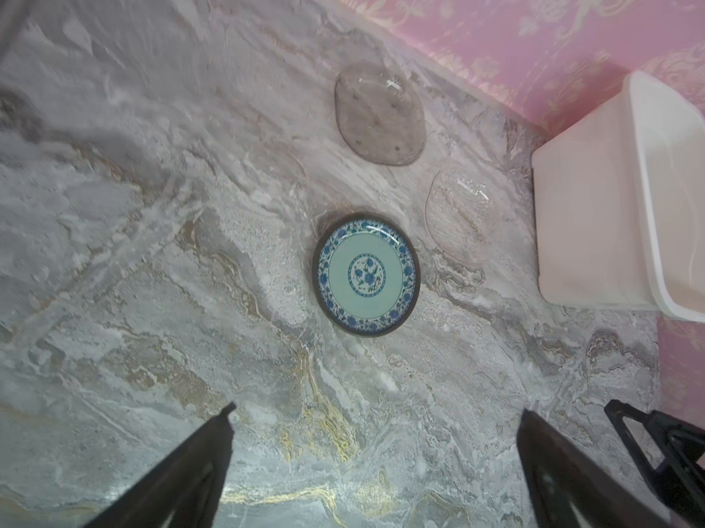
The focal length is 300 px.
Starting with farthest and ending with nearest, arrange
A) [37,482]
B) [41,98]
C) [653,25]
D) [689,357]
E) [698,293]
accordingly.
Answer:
[689,357] → [698,293] → [653,25] → [41,98] → [37,482]

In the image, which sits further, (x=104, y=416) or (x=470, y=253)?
(x=470, y=253)

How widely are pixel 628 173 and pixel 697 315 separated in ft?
0.627

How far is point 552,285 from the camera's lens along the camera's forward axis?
0.476 meters

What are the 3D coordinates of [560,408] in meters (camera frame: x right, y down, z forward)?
(0.354, 0.230, 0.480)

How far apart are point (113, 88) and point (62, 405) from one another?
0.293 m

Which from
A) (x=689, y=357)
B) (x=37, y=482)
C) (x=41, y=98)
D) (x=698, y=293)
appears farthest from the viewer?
(x=689, y=357)

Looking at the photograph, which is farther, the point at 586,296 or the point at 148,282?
the point at 586,296

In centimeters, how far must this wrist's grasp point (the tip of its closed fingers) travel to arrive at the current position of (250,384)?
27.4

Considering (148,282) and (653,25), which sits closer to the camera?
(148,282)

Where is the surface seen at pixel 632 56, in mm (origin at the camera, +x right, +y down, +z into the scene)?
(442, -305, 428)

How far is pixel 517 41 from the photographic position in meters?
0.451

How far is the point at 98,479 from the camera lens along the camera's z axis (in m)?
0.282

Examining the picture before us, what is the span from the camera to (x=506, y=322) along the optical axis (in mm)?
467

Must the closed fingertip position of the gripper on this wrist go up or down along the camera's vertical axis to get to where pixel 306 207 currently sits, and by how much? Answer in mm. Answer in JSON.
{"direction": "up", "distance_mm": 118}

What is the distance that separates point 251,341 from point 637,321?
767 millimetres

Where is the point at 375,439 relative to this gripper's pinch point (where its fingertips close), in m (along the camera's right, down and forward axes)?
(0.023, 0.154, 0.274)

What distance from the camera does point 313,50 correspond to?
420 mm

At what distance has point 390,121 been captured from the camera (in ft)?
1.467

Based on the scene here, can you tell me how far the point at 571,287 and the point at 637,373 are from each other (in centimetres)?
31.9

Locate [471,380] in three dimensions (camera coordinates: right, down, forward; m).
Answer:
(0.177, 0.161, 0.428)

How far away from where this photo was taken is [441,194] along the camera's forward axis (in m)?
0.460

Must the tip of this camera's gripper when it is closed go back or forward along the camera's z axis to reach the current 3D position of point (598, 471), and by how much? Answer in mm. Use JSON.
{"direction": "back", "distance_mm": 30}

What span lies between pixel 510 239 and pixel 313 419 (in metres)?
0.408

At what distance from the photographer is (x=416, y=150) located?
0.456 meters

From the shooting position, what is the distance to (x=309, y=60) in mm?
416

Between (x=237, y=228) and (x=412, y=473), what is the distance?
357mm
